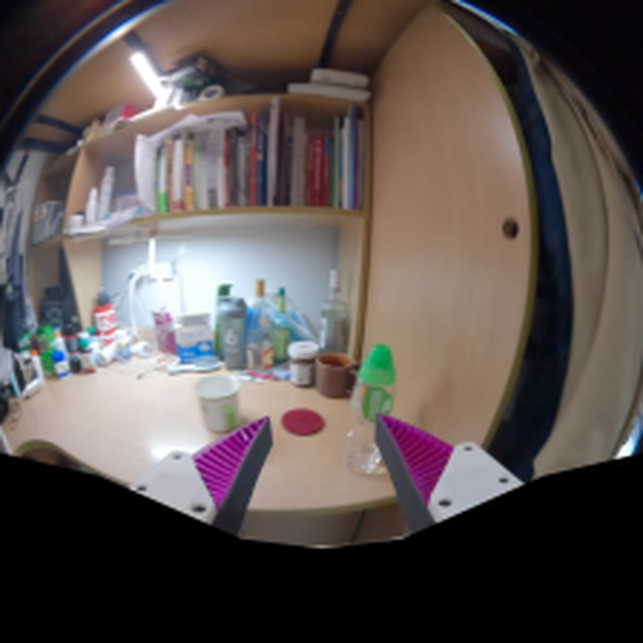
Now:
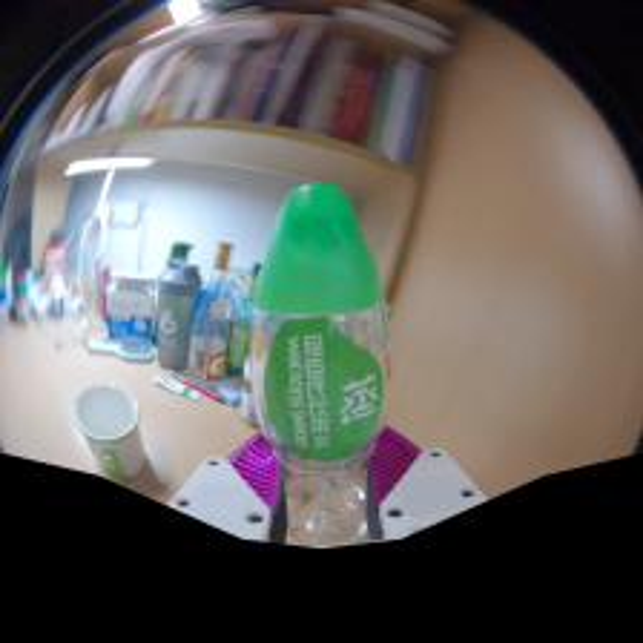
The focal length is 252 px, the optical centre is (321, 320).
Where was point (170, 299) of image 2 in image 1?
[230, 322]
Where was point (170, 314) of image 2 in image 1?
[232, 332]
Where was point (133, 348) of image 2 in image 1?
[204, 363]
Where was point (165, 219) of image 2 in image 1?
[196, 269]
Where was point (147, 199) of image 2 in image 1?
[176, 256]
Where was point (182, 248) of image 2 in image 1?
[225, 288]
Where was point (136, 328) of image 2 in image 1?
[202, 350]
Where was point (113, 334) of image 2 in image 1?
[184, 358]
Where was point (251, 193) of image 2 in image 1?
[258, 238]
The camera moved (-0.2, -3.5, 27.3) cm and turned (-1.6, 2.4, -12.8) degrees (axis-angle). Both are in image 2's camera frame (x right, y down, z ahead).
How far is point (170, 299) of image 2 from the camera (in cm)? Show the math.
Same point in image 1: (230, 322)
Lens distortion: too large to triangulate
Depth ≈ 39.8 cm
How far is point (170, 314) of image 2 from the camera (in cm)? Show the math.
Same point in image 1: (232, 332)
Lens distortion: too large to triangulate
Depth ≈ 40.8 cm
